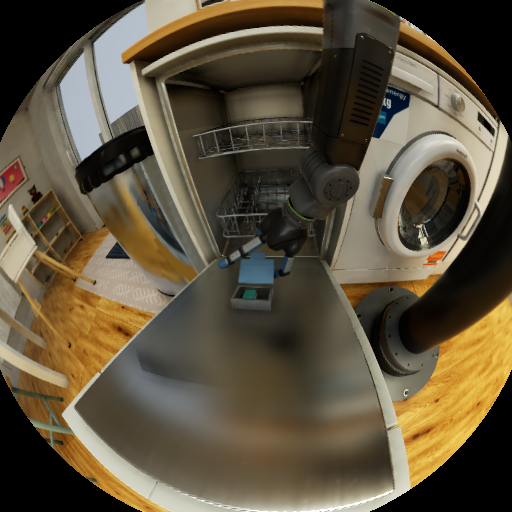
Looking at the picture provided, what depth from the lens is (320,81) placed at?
0.103 metres

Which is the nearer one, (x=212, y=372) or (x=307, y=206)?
(x=212, y=372)

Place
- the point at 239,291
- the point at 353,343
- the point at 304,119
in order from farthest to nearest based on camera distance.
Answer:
the point at 304,119
the point at 239,291
the point at 353,343

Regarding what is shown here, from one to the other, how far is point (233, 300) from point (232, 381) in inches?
6.64

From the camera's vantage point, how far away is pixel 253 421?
11.6 cm

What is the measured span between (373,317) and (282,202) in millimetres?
737

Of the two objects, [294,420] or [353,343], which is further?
[353,343]

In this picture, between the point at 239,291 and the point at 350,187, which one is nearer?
the point at 350,187

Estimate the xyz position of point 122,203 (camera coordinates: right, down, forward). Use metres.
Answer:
(-0.367, -0.144, 0.346)

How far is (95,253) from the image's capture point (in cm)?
114.1

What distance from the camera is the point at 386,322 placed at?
0.391 m

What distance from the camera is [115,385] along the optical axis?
126mm

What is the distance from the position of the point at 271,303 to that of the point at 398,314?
1.500ft

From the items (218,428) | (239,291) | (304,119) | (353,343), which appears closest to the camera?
(218,428)

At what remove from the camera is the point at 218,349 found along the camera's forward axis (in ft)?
0.735

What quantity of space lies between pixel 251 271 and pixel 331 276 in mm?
254

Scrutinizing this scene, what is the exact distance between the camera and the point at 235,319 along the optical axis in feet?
0.967

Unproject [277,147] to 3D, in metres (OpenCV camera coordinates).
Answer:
(0.058, -0.294, 0.390)

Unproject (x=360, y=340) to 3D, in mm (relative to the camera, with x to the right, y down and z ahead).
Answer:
(179, 145, 226)

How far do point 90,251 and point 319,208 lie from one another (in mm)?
2117

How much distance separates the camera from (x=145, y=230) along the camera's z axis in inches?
16.82

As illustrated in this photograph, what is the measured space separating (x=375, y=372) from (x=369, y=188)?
1.295ft

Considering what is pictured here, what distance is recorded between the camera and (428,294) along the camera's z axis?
0.266 m
